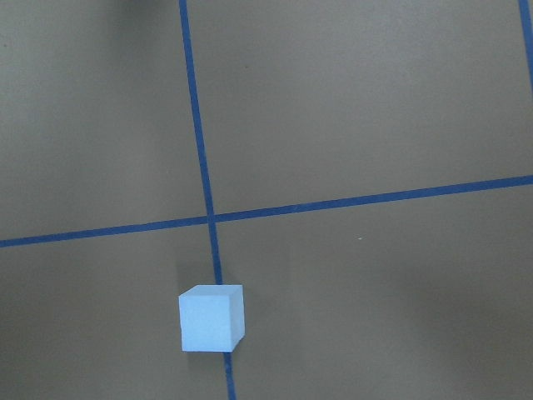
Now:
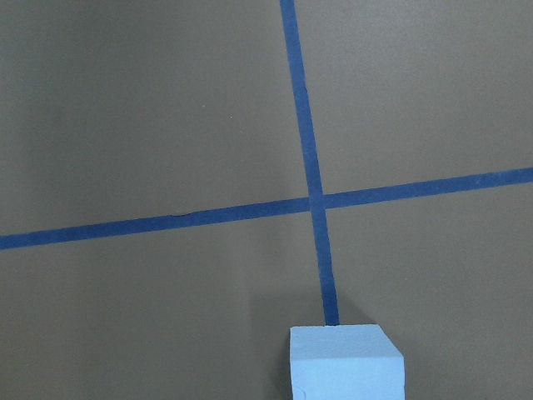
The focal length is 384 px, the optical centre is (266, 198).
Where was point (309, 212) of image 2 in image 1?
[207, 224]
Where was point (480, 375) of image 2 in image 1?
[295, 313]
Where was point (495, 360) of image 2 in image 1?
[303, 305]
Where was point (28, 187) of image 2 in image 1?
[66, 210]
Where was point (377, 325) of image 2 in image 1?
[241, 285]
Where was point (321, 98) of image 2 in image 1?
[213, 162]
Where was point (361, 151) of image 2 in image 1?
[234, 191]
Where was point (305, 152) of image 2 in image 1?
[205, 191]
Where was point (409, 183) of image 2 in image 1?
[259, 208]
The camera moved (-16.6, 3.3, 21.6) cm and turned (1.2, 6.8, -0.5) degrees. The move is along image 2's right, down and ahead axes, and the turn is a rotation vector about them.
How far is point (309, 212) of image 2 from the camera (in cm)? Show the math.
Same point in image 1: (207, 224)
Lens distortion: small
Without the rotation = (207, 224) rotated by (-1.2, -6.8, 0.5) degrees = (159, 232)
Disparity in x = 159 - 309 = -150 px
Pixels from centre = 159 - 266 = -107 px
Depth = (focal length * move right - pixels from centre * move ahead) / disparity = (384 * (-16.6) - (-107) * 21.6) / (-150) = (-6374.4 - (-2311.2)) / (-150) = -4063.2 / (-150) = 27.1 cm
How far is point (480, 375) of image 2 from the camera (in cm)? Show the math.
Same point in image 1: (295, 313)
Lens distortion: small
Without the rotation = (295, 313) rotated by (-1.2, -6.8, 0.5) degrees = (248, 322)
Disparity in x = 248 - 480 = -232 px
Pixels from centre = 248 - 266 = -18 px
Depth = (focal length * move right - pixels from centre * move ahead) / disparity = (384 * (-16.6) - (-18) * 21.6) / (-232) = (-6374.4 - (-388.8)) / (-232) = -5985.6 / (-232) = 25.8 cm
